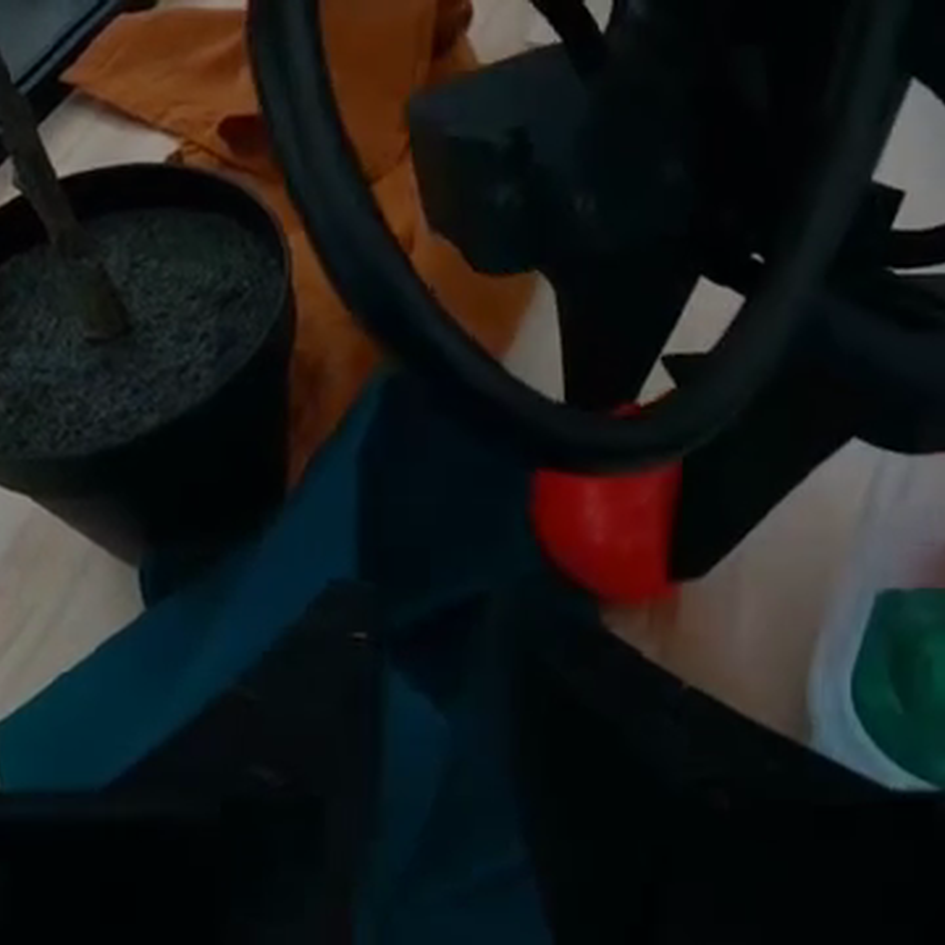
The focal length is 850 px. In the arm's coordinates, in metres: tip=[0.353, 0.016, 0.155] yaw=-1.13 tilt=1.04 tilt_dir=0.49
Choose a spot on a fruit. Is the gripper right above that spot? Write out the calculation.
Fruit: pixel (605, 526)
Spot straight below the gripper: (442, 908)
Error right in the image ~ 0.053 m
Error up in the image ~ 0.089 m
Image right, in the arm's axes = (cos(yaw), sin(yaw)) = (cos(-1.13), sin(-1.13)) = (0.427, -0.904)
Image up, in the arm's axes = (-sin(yaw), cos(yaw)) = (0.904, 0.427)
Move = error right * image right + error up * image up = 0.053 * (0.427, -0.904) + 0.089 * (0.904, 0.427) = (0.103, -0.010) m
Goal = tip + move = (0.353, 0.016) + (0.103, -0.010) = (0.456, 0.006) m
Length of the move = sqrt(0.103**2 + (-0.010)**2) = 0.103 m
Lined up (within 0.02 m)? 0.103 >= 0.02, so no
